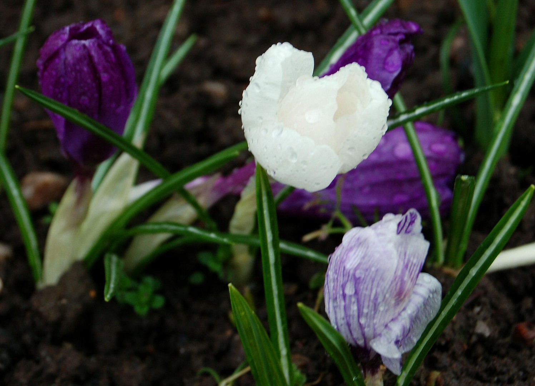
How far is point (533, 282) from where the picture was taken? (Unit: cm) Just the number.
25.4
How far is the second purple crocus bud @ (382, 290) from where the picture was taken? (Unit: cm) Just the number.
17.9
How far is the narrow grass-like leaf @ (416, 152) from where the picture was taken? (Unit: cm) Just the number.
24.4
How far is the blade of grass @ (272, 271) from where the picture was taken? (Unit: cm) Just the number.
19.9
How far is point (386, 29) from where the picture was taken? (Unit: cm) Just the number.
21.2
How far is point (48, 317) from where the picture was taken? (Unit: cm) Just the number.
24.7
